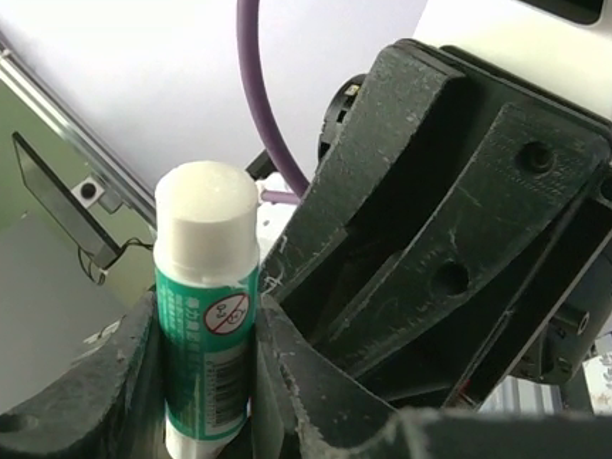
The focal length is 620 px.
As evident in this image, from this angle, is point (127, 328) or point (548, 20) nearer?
point (127, 328)

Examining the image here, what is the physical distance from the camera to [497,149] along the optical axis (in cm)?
14.5

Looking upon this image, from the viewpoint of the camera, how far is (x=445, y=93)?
15.6cm

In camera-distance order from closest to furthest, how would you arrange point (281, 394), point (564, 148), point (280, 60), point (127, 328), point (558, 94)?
point (281, 394)
point (127, 328)
point (564, 148)
point (558, 94)
point (280, 60)

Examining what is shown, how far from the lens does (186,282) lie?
0.105 meters

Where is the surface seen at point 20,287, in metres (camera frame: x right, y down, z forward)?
(-1.224, 0.251, 2.486)

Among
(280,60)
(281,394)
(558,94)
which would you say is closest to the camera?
(281,394)

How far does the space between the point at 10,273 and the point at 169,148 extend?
197.2 cm

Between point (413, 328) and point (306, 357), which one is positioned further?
point (413, 328)

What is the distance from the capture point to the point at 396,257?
6.06 inches

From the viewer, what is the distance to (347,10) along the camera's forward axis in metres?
0.729

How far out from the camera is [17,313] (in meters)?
2.416

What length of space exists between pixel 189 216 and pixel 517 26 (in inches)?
4.28

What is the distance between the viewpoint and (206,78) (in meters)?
0.809

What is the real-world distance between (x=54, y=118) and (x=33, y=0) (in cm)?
16.8

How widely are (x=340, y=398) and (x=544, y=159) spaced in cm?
8.8

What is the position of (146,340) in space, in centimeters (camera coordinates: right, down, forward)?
(-2.8, 2.0, 10.7)

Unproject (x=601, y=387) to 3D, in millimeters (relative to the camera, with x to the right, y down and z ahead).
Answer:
(317, 172, 722)

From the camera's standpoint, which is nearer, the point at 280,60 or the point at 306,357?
the point at 306,357

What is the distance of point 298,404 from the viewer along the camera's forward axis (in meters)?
0.080

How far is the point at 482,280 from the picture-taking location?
0.469ft

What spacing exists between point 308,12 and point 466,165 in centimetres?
62.6

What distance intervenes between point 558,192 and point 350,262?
51 mm
